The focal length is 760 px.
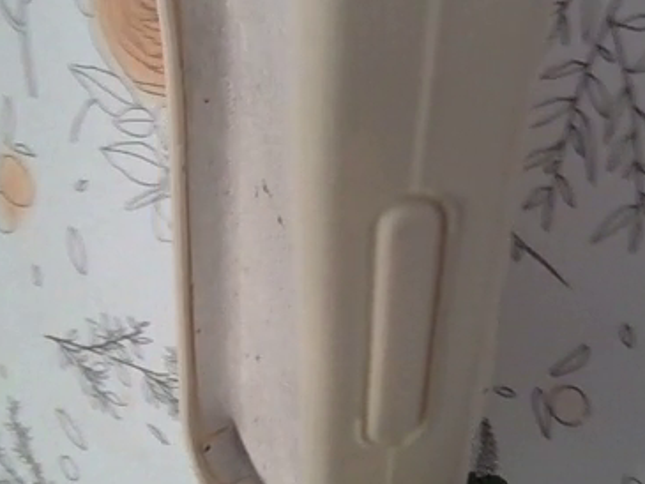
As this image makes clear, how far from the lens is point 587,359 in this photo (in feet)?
0.330

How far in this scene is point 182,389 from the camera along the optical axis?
0.148 metres

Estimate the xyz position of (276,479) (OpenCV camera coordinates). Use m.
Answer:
(-0.008, 0.043, 0.137)

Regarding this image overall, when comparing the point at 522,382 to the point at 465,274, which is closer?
the point at 465,274

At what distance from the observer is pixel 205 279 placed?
0.461 ft

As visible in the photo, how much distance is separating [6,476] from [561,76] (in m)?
0.181

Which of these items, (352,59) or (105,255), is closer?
(352,59)

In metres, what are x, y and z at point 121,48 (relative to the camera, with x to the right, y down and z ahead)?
(-0.037, -0.036, 0.146)

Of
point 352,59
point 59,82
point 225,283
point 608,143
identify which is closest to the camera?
point 352,59

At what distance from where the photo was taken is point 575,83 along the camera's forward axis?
0.094 meters

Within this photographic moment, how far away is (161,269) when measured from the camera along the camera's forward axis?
152 mm

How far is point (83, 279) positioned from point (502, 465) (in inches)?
3.91

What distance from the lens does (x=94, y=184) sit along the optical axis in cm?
15.9

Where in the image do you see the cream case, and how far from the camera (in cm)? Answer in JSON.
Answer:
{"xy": [359, 89], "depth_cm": 4.1}

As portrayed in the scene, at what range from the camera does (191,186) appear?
139 millimetres

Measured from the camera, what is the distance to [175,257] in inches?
5.70

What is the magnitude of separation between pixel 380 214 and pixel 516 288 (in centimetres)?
6.5

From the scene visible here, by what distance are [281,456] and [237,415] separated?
13mm
